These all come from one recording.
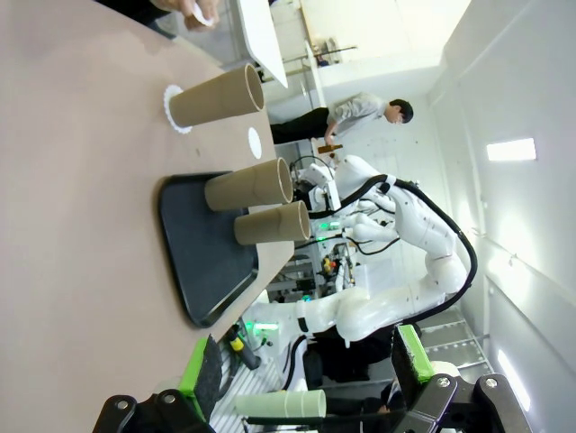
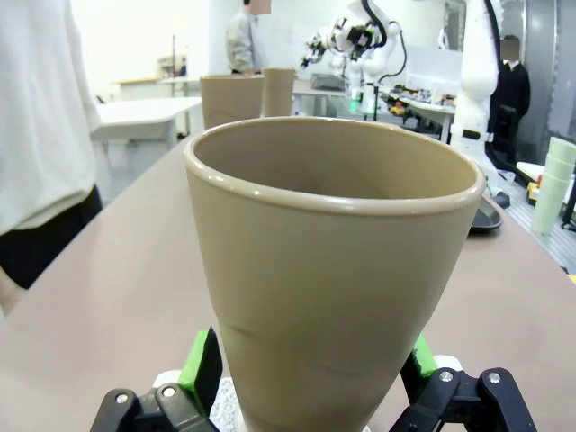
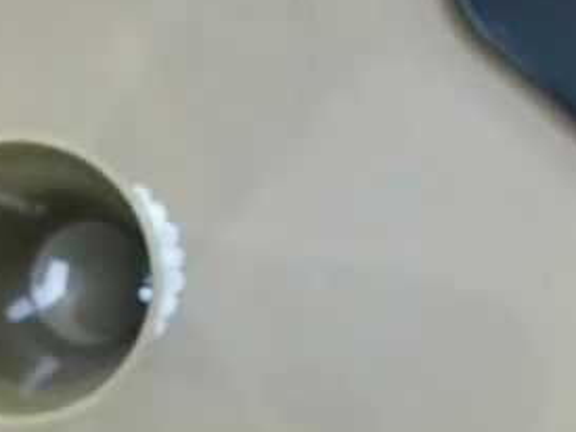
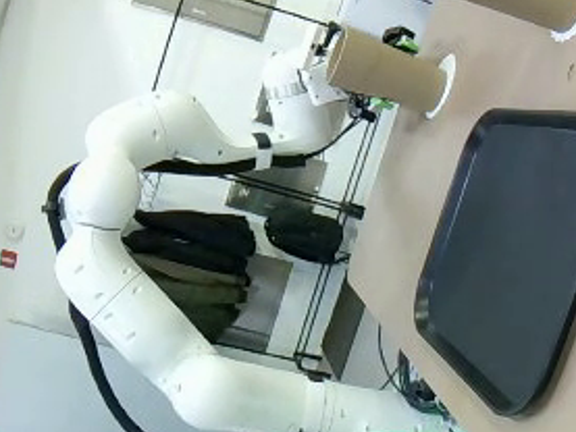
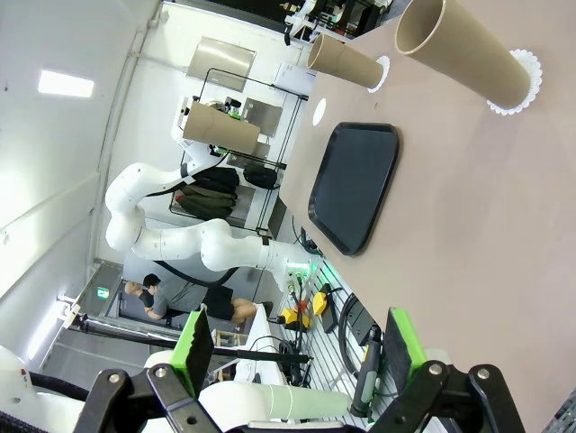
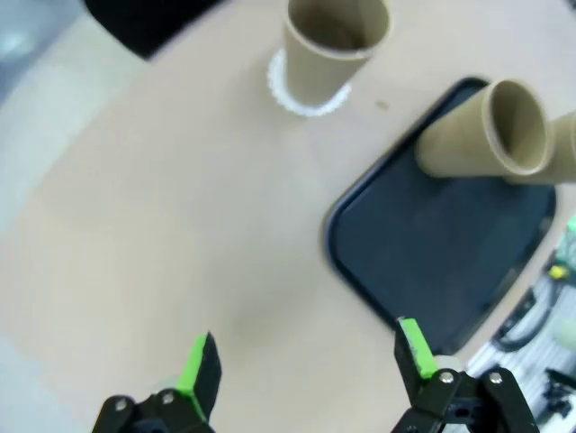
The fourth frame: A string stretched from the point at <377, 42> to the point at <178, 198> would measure 3.35 meters.
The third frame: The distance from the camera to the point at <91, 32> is 0.38 meters.
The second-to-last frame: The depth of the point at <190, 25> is 3.60 meters.
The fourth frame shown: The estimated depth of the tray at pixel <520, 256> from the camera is 0.66 meters.
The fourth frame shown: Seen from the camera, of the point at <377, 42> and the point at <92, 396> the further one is the point at <92, 396>.
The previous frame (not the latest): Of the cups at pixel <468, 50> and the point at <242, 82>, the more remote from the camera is the point at <242, 82>.
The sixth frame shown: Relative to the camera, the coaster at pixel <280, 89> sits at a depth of 0.37 meters.
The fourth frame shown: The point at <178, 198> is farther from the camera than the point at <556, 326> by 3.74 meters.
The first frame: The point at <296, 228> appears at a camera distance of 0.67 meters.
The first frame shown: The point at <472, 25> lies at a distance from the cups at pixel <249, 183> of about 3.68 meters.
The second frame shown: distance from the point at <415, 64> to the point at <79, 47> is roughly 2.30 meters
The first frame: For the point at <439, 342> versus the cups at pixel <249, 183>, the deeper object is the point at <439, 342>.
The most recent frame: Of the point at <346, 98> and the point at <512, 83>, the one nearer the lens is the point at <512, 83>.
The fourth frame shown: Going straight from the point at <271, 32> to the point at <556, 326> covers 3.90 meters.
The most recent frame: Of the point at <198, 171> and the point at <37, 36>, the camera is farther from the point at <37, 36>.
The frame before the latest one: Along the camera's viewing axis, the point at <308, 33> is 3.24 meters out.
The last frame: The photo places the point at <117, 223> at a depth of 0.36 meters.
